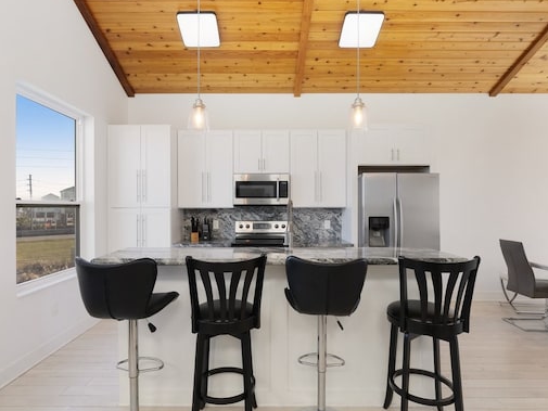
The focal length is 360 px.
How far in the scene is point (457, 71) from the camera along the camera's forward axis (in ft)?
15.4

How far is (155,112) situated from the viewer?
16.2ft

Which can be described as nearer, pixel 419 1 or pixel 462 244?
pixel 419 1

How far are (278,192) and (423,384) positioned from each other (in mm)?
2592

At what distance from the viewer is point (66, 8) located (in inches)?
135

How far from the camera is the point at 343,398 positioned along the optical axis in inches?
97.0

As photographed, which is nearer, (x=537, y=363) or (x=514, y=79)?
(x=537, y=363)

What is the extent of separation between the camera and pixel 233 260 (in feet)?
6.78

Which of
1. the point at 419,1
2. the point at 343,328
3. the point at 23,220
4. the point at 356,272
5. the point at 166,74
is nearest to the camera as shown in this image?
the point at 356,272

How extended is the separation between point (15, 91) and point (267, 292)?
256cm

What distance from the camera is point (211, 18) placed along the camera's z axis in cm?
363

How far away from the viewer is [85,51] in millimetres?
3773

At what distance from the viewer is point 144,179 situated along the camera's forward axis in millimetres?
4276

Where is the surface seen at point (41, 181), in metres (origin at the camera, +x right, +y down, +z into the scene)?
(-2.27, -0.23, 3.36)

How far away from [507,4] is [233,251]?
12.8 feet

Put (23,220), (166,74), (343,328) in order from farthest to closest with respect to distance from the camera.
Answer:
1. (166,74)
2. (23,220)
3. (343,328)

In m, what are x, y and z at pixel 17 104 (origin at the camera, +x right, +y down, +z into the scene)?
(-2.24, -0.88, 2.99)

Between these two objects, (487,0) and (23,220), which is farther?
(487,0)

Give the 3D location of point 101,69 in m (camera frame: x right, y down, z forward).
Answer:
(-2.08, -1.63, 4.15)

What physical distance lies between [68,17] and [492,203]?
18.7ft

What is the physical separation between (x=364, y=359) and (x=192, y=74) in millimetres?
3886

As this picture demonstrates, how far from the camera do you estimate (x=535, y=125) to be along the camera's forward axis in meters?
5.12

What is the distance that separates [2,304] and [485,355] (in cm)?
408
